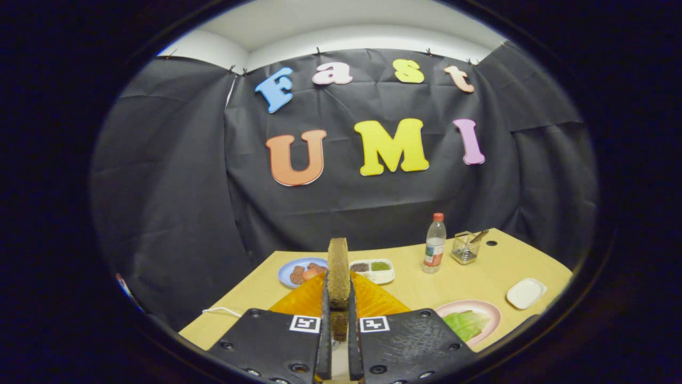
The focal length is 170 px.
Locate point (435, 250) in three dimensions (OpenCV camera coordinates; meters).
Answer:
(0.275, 0.199, 0.453)

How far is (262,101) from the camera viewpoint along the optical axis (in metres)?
0.81

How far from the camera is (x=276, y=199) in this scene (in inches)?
33.24

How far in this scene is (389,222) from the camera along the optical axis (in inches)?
33.17

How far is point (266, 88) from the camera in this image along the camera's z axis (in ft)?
2.59

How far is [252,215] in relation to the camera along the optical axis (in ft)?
2.78

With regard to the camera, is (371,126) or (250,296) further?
(371,126)

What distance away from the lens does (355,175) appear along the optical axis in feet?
2.75

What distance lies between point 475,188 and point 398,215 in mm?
521

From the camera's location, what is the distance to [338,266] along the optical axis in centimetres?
12.3

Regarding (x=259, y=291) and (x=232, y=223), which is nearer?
(x=259, y=291)

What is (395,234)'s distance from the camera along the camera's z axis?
0.85m

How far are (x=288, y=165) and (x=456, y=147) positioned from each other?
919mm

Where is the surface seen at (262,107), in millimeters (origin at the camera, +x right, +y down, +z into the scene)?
(-506, -607, 816)

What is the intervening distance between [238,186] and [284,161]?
312mm

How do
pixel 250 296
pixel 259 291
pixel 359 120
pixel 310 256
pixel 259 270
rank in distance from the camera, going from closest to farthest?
pixel 250 296 → pixel 259 291 → pixel 259 270 → pixel 310 256 → pixel 359 120

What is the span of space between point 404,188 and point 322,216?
0.44m
